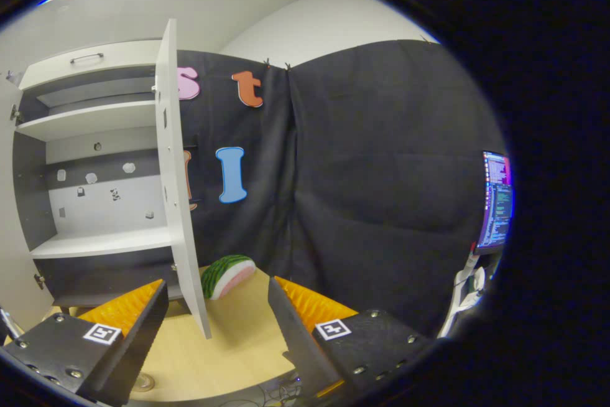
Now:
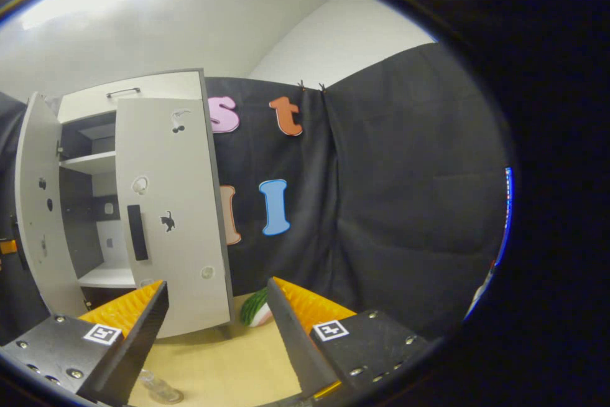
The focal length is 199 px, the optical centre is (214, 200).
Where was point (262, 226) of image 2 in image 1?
[219, 194]
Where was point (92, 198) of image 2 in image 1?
[45, 166]
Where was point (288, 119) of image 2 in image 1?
[250, 91]
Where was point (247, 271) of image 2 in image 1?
[204, 240]
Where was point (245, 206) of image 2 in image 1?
[201, 172]
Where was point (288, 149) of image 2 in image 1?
[247, 119]
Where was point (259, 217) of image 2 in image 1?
[215, 184]
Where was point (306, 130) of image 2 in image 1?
[266, 103]
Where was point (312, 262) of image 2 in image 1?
[271, 234]
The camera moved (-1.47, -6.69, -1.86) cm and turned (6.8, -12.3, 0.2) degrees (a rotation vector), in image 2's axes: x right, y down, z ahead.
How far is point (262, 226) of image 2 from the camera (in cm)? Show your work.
Same point in image 1: (219, 194)
Lens distortion: small
With the camera's turn undone = (219, 194) rotated by (-6.8, 12.3, -0.2) degrees = (263, 218)
Shift in y = 218 − 226 = -8 px, too small to triangulate
Depth ≈ 100.1 cm
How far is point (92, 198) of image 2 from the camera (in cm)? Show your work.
Same point in image 1: (45, 166)
Lens distortion: too large to triangulate
Depth ≈ 75.0 cm
